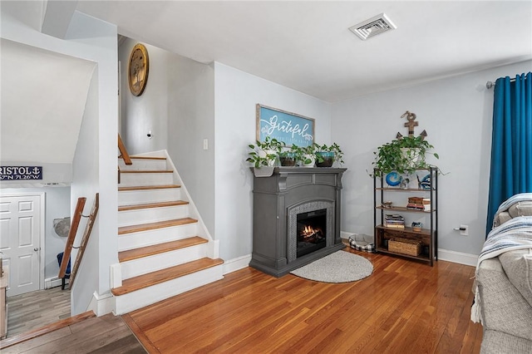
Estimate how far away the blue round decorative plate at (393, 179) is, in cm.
367.0
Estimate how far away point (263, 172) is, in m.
3.072
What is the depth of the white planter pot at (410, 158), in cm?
337.3
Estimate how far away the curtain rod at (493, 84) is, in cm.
305.1
